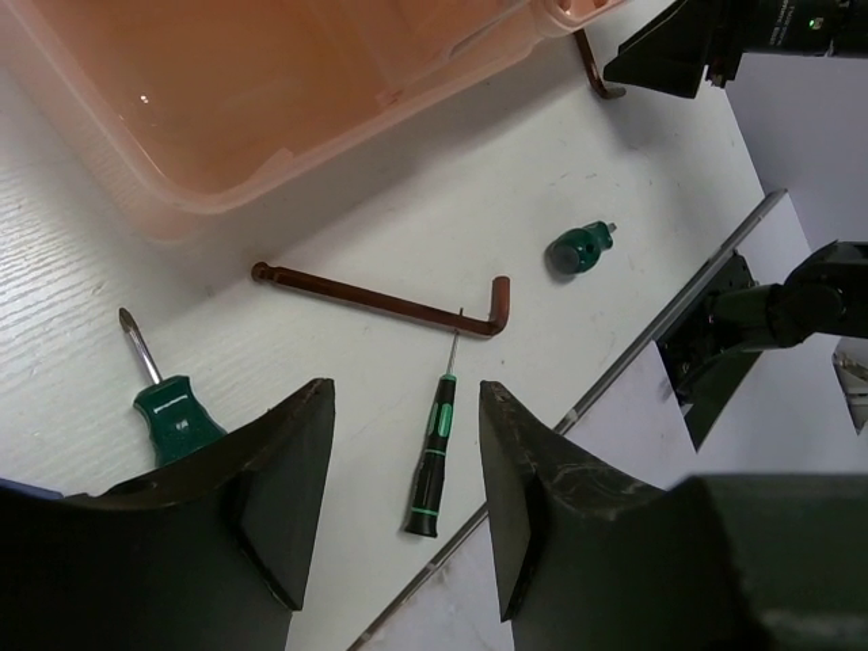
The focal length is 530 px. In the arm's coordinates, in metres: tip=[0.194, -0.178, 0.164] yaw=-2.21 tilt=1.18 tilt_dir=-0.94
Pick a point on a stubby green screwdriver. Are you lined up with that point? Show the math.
Stubby green screwdriver: at (182, 427)
Where the gripper would land if it went straight down: (242, 410)
Error right in the picture ≈ -0.033 m
Error up in the picture ≈ -0.009 m
Picture right, in the arm's axes = (cos(yaw), sin(yaw)) = (cos(-2.21), sin(-2.21)) = (-0.597, -0.803)
Picture up, in the arm's axes = (-sin(yaw), cos(yaw)) = (0.803, -0.597)
Move = error right × picture right + error up × picture up = -0.033 × (-0.597, -0.803) + (-0.009) × (0.803, -0.597) = (0.012, 0.032) m
New position = tip + move = (0.194, -0.178) + (0.012, 0.032) = (0.206, -0.146) m
Distance to move = √(0.012² + 0.032²) = 0.034 m
Lined up (within 0.02 m)? 0.034 ≥ 0.02, so no
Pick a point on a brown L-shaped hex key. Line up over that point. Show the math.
Brown L-shaped hex key: at (285, 277)
Where the gripper would land if it went straight down: (242, 410)
Error right in the picture ≈ 0.015 m
Error up in the picture ≈ 0.071 m
Picture right, in the arm's axes = (cos(yaw), sin(yaw)) = (cos(-2.21), sin(-2.21)) = (-0.597, -0.803)
Picture up, in the arm's axes = (-sin(yaw), cos(yaw)) = (0.803, -0.597)
Move = error right × picture right + error up × picture up = 0.015 × (-0.597, -0.803) + 0.071 × (0.803, -0.597) = (0.048, -0.054) m
New position = tip + move = (0.194, -0.178) + (0.048, -0.054) = (0.242, -0.232) m
Distance to move = √(0.048² + (-0.054)²) = 0.072 m
Lined up before moving (within 0.02 m)? 0.072 ≥ 0.02, so no
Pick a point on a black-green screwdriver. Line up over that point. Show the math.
Black-green screwdriver: at (423, 516)
Where the gripper would land if it went straight down: (242, 410)
Error right in the picture ≈ 0.104 m
Error up in the picture ≈ -0.059 m
Picture right, in the arm's axes = (cos(yaw), sin(yaw)) = (cos(-2.21), sin(-2.21)) = (-0.597, -0.803)
Picture up, in the arm's axes = (-sin(yaw), cos(yaw)) = (0.803, -0.597)
Move = error right × picture right + error up × picture up = 0.104 × (-0.597, -0.803) + (-0.059) × (0.803, -0.597) = (-0.109, -0.048) m
New position = tip + move = (0.194, -0.178) + (-0.109, -0.048) = (0.085, -0.226) m
Distance to move = √((-0.109)² + (-0.048)²) = 0.119 m
Lined up before moving (within 0.02 m)? 0.119 ≥ 0.02, so no
